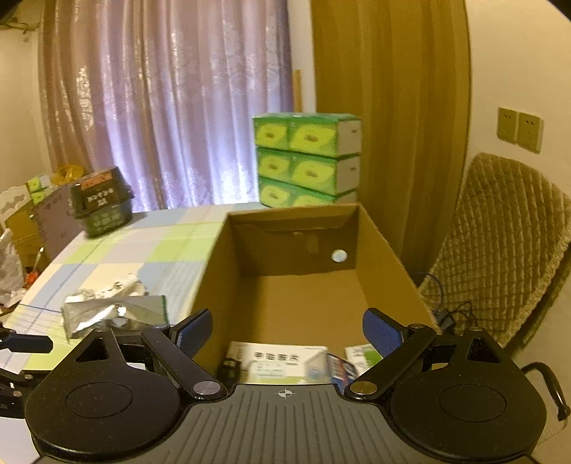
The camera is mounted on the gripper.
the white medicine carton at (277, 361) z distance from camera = 0.289 m.
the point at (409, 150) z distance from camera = 0.679 m.
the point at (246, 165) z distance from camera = 1.517 m.
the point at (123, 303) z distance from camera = 0.346 m.
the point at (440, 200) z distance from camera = 0.767 m.
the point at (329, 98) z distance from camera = 0.605 m.
